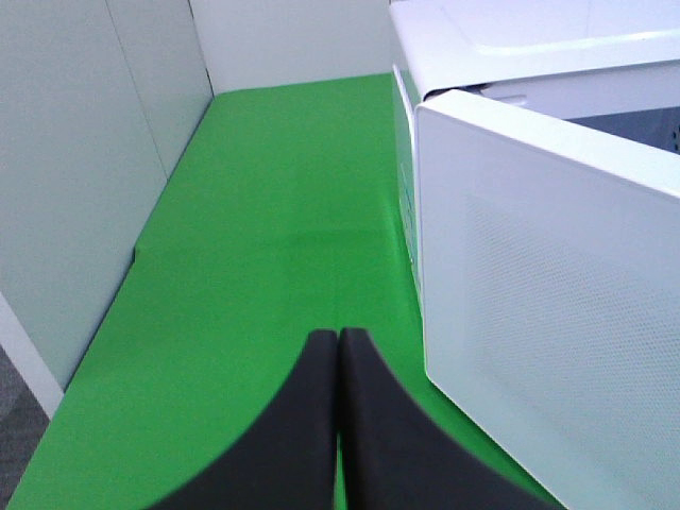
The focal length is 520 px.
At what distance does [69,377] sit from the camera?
1.895ft

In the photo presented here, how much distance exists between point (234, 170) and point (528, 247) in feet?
2.349

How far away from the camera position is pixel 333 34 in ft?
3.825

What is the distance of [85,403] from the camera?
0.520 metres

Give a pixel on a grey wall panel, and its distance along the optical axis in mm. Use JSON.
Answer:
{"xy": [74, 182], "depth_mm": 633}

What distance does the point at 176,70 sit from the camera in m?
1.051

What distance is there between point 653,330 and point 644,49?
0.205m

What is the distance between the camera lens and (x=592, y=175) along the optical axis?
24.1 cm

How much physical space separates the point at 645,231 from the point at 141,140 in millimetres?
769

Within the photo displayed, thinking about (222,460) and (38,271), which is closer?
(222,460)

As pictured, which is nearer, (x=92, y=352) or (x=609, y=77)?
(x=609, y=77)

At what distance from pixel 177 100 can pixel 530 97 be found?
0.830 meters

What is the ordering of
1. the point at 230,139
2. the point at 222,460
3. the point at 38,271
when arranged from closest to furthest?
the point at 222,460, the point at 38,271, the point at 230,139

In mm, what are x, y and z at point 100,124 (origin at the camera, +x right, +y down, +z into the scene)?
(-319, -144, 709)

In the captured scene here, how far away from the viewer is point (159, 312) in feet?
2.065

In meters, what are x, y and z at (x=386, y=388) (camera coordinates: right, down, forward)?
(0.008, 0.027, 0.091)

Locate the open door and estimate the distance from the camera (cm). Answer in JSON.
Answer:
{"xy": [553, 320], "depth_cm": 29.6}

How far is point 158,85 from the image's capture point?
3.085 ft

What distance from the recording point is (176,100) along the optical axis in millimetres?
1025
